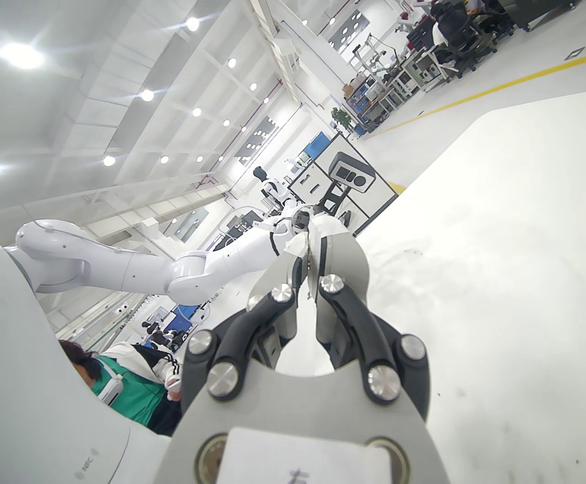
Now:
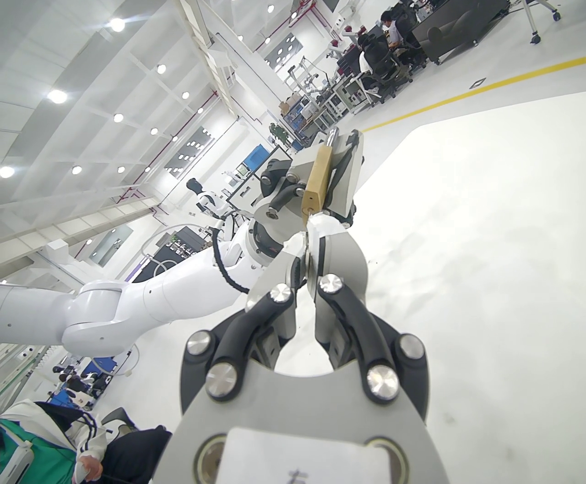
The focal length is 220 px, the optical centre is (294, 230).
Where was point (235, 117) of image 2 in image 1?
[298, 104]
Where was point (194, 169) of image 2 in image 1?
[260, 157]
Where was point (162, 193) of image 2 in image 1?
[233, 179]
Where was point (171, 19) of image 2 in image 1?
[240, 13]
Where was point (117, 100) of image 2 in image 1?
[196, 95]
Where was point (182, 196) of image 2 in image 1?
[249, 182]
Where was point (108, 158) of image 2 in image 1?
[189, 149]
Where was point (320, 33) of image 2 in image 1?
[389, 6]
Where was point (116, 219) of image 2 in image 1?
[196, 202]
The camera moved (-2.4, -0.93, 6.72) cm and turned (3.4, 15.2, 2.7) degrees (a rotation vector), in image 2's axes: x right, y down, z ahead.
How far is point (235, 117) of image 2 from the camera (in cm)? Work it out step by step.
Same point in image 1: (298, 104)
Lens distortion: small
Without the rotation = (298, 104) rotated by (-3.4, -15.2, -2.7) degrees = (234, 118)
Parallax in x = 234 - 235 = -1 px, too small to triangulate
Depth: about 536.4 cm
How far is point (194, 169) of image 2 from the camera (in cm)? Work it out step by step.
Same point in image 1: (260, 157)
Lens distortion: small
Without the rotation = (260, 157) rotated by (-3.4, -15.2, -2.7) degrees = (194, 169)
Parallax in x = 194 - 194 = 0 px, too small to triangulate
Depth: about 524.4 cm
